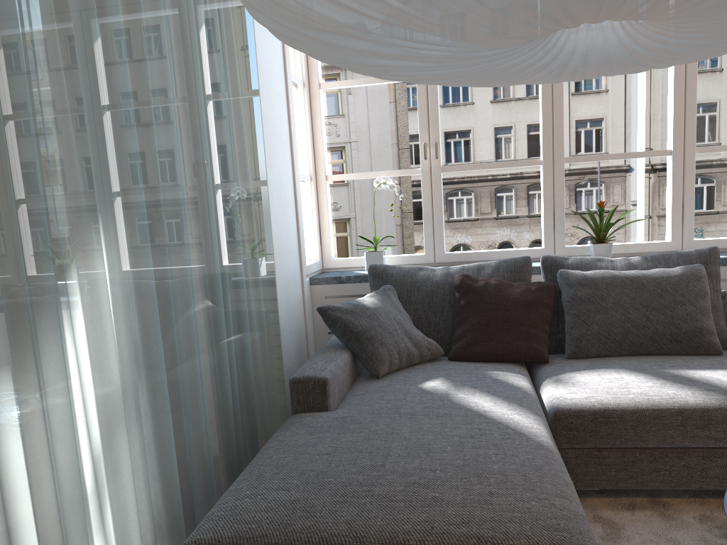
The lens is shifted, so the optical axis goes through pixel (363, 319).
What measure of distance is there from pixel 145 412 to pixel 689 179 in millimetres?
3116

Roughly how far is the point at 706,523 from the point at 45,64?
2403mm

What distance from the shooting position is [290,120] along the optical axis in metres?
3.25

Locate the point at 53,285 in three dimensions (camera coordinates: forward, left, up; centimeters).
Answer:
(136, 67, 7)

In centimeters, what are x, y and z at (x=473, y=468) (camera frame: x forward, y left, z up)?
(171, -30, -41)

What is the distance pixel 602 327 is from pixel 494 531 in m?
1.65

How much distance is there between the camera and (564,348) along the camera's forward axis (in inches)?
117

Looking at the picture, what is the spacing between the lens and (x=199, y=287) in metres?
2.10

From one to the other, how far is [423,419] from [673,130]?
240 centimetres

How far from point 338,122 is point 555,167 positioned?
59606 millimetres

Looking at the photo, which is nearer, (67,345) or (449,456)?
(67,345)

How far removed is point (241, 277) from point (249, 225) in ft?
0.83

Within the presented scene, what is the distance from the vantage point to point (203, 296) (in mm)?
2128

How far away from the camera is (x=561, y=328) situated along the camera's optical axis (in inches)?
118

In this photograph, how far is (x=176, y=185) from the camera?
6.43 feet

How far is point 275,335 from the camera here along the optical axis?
9.53 ft

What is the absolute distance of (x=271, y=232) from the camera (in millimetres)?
2902

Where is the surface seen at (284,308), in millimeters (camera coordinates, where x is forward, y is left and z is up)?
(3051, 385, 55)

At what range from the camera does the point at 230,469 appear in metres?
2.31

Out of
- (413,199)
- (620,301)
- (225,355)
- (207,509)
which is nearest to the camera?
(207,509)

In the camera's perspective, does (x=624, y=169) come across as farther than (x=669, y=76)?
Yes

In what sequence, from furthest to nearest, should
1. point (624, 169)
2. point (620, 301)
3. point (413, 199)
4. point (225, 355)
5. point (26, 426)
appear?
point (413, 199), point (624, 169), point (620, 301), point (225, 355), point (26, 426)
